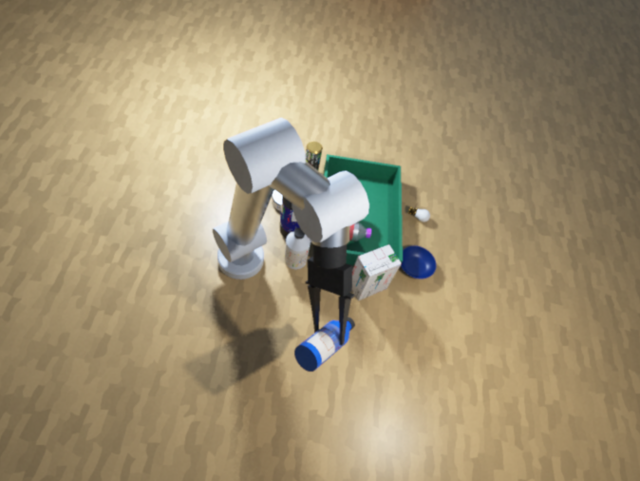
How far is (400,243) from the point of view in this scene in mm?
1313

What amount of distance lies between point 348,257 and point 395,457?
550 mm

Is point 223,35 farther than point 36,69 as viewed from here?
Yes

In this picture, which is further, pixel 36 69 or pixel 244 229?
pixel 36 69

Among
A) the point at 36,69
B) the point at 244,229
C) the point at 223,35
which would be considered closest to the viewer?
the point at 244,229

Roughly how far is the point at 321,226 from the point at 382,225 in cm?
67.8

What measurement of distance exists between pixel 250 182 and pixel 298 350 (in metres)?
0.373

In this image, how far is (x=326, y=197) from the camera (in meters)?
0.792

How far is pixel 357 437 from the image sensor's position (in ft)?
3.519

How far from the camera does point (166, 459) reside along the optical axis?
0.997 meters

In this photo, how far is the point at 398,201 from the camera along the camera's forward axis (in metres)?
1.411

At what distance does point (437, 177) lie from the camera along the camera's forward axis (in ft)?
5.199

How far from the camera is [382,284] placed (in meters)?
1.253

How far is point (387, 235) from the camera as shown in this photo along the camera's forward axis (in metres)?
1.413

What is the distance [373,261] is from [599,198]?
105.7 cm

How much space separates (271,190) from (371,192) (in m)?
0.702

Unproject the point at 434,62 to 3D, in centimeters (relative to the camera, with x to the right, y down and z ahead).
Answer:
(51.9, -80.5, 196.2)

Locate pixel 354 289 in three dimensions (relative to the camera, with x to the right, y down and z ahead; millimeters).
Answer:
(103, 145, 1271)

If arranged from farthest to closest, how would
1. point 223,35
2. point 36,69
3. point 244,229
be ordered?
point 223,35, point 36,69, point 244,229

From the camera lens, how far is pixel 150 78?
1669 mm

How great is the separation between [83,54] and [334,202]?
4.752ft

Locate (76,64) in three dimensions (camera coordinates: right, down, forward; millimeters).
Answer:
(-918, -664, 1658)
